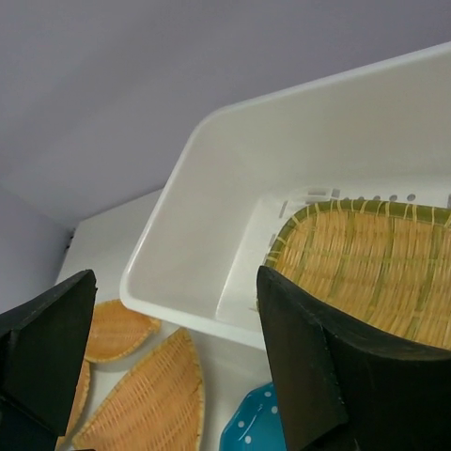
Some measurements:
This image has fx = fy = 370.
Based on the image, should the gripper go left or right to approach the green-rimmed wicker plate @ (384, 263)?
Right
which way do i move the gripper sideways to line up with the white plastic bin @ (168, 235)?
Left
